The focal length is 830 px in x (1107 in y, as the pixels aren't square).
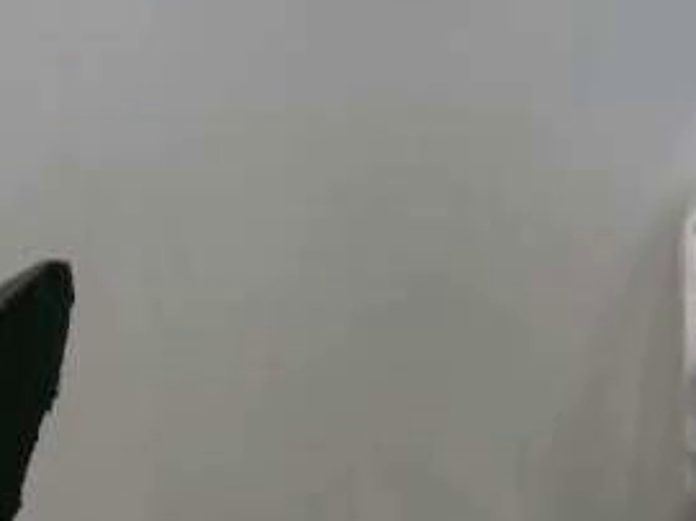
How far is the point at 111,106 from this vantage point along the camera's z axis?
0.409 m

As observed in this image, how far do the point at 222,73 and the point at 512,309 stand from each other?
177mm

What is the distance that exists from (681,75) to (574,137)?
58 mm

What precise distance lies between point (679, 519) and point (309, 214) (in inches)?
8.57

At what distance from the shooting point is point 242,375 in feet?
1.448

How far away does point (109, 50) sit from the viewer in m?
0.403

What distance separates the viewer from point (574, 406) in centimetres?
45.9

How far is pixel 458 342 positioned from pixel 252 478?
125 millimetres

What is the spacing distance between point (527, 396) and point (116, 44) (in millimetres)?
254

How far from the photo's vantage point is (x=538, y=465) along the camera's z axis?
46.5 cm

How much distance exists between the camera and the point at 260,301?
43.4cm

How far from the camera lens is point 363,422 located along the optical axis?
45.2 cm

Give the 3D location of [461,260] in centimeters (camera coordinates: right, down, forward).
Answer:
(6.0, 0.0, 43.8)

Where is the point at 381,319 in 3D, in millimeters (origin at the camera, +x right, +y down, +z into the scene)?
(18, 24, 441)

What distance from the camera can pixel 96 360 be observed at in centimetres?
43.4

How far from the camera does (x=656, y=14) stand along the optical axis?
1.380 ft

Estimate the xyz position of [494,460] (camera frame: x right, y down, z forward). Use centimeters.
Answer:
(8.2, 8.3, 46.2)

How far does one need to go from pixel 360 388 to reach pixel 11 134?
7.99 inches
